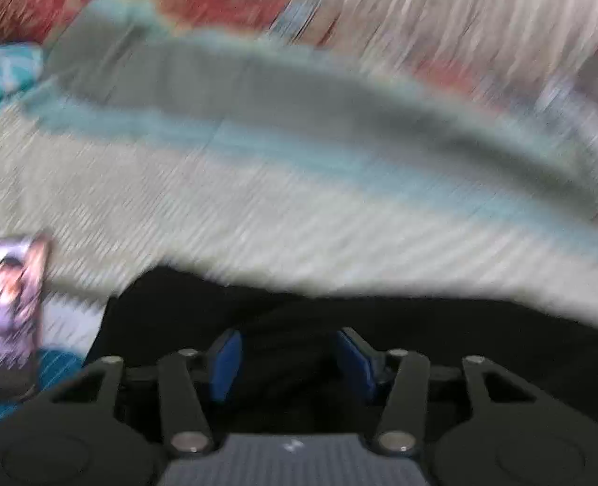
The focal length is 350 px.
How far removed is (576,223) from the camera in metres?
0.571

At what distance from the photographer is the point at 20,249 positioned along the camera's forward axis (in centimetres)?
24.2

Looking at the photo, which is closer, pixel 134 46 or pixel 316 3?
pixel 134 46

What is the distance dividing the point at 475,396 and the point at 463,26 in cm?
144.9

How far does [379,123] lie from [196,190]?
0.397 metres

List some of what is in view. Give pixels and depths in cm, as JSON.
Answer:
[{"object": "phone", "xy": [2, 322], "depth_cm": 18.6}]

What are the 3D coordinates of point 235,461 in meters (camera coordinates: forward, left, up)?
(0.053, 0.011, -0.038)

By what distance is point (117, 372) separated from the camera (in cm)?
8.3

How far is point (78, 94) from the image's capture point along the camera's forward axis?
0.503m

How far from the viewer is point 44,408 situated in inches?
2.29

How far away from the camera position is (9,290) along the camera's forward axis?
0.682ft

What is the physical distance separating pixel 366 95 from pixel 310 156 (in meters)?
0.221

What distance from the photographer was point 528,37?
3.364 ft

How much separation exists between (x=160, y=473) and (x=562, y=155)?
952 mm

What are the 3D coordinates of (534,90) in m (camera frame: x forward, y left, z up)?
(1.156, -1.001, 0.664)

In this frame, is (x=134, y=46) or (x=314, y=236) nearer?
(x=314, y=236)

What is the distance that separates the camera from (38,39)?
0.473 meters

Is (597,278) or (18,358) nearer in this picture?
(18,358)
